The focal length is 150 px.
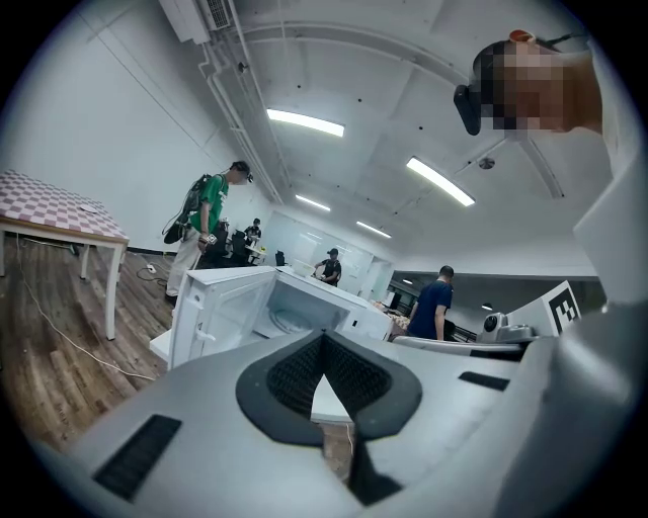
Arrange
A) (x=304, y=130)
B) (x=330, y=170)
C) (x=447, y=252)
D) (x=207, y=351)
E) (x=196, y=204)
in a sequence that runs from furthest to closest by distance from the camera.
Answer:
(x=330, y=170), (x=447, y=252), (x=304, y=130), (x=196, y=204), (x=207, y=351)

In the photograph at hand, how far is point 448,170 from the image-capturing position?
2.262 meters

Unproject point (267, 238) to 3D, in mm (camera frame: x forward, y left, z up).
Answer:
(5765, 2163, 699)

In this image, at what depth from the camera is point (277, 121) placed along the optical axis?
2.889 m

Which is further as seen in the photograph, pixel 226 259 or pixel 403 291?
pixel 403 291

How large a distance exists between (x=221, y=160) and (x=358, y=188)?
3.862 meters

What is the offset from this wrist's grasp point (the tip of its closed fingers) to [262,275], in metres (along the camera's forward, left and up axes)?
(0.252, 0.157, 0.004)

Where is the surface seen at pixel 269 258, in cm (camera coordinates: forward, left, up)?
(566.0, 203.6, -9.5)

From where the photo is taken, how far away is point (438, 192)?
2956 millimetres

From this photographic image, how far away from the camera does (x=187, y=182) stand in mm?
2114

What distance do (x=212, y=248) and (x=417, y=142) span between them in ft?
14.226

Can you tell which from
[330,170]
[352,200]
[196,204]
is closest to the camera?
[196,204]

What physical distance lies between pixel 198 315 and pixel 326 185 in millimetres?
5729

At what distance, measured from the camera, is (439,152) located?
2020 millimetres

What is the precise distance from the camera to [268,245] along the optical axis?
5730 millimetres

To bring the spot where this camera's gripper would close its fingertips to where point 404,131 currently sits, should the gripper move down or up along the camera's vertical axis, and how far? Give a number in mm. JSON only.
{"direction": "up", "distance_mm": 2228}

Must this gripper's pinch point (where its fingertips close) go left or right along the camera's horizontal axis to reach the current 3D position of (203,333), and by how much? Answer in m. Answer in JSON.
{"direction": "left", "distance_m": 0.156}

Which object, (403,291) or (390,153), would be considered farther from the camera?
(403,291)

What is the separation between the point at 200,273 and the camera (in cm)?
15.5

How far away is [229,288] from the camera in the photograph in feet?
0.663

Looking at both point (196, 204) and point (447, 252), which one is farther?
point (447, 252)

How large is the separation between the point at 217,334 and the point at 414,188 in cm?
440.3

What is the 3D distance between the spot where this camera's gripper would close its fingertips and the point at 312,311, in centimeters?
64.9

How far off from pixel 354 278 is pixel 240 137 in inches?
214.97

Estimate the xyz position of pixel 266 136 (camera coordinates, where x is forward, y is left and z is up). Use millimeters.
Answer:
(3209, 1448, 3102)

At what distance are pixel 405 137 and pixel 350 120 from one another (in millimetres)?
1054

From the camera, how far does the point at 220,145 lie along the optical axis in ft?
7.847
